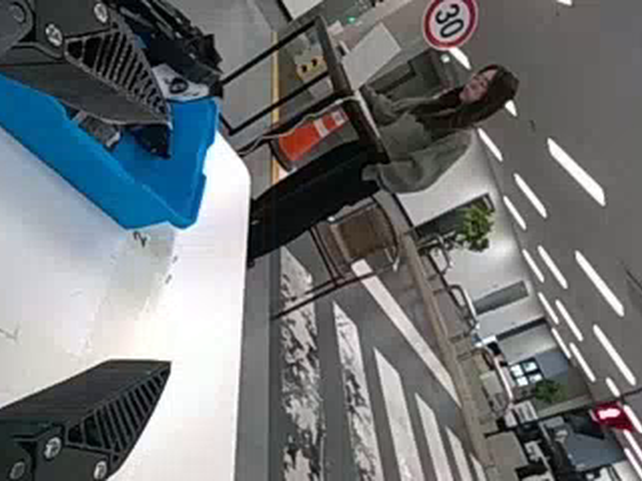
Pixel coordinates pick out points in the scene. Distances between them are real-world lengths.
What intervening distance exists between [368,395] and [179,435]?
2.862 meters

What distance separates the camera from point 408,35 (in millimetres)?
4788

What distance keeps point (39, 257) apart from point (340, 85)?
5.015 ft

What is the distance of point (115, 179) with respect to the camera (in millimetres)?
426

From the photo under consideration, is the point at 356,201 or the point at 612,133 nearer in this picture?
the point at 356,201

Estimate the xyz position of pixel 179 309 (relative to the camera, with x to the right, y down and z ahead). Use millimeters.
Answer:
(-164, 80, 507)

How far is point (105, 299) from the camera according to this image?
16.41 inches

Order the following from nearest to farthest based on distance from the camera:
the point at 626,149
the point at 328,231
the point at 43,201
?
the point at 43,201
the point at 328,231
the point at 626,149

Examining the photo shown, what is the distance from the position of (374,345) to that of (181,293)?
11.095 ft

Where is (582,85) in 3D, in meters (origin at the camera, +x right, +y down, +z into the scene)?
(2.252, -1.340, 3.690)

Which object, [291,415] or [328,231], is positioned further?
[328,231]

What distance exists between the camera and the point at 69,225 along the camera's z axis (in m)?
0.418

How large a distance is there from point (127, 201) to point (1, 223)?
11.4 centimetres

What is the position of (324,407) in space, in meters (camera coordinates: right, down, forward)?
(0.017, 0.942, 2.447)

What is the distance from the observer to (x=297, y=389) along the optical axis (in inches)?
89.62

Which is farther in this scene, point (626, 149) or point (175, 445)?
point (626, 149)

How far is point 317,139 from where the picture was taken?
3531mm

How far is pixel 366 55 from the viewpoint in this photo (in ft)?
5.795

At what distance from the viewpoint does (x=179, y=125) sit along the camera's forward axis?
2.145ft

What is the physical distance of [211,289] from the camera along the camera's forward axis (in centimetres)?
58.7

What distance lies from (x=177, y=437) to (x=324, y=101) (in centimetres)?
152.6

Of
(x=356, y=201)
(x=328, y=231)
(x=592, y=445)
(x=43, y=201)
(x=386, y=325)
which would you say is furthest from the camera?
(x=592, y=445)

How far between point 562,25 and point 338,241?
2.767 m
